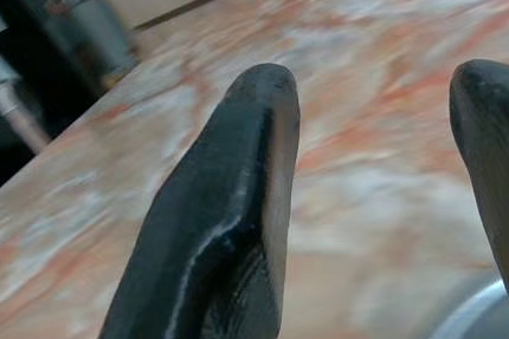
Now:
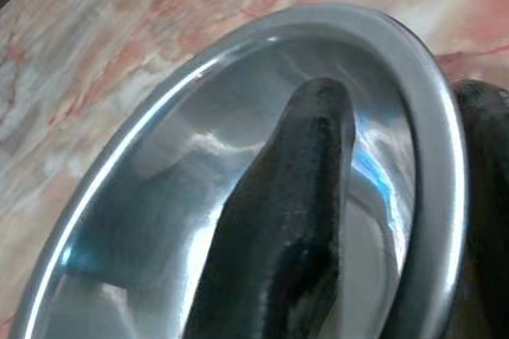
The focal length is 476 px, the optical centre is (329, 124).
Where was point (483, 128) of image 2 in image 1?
on the gripper
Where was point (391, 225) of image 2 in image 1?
out of view
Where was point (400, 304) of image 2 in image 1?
on the gripper
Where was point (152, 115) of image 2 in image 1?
out of view
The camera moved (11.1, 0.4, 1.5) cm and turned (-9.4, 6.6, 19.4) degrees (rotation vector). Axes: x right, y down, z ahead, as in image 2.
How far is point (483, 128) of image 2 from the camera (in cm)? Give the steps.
Match in image 1: it moves with the camera, so can't triangulate
Estimated depth ≈ 8.7 cm
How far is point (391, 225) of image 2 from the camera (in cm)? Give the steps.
Match in image 1: out of view, so can't triangulate
Estimated depth ≈ 11.9 cm
